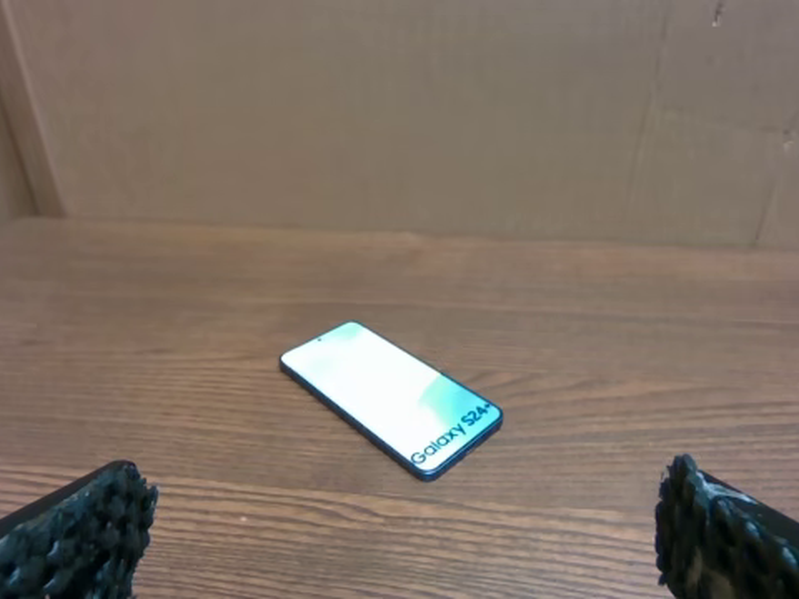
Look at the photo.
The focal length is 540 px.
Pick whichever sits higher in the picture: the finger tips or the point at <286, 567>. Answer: the finger tips
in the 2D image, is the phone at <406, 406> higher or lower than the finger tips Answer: higher
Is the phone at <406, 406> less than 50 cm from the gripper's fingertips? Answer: yes
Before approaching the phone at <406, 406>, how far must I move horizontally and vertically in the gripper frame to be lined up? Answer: 0.3 cm to the left / 14.7 cm down
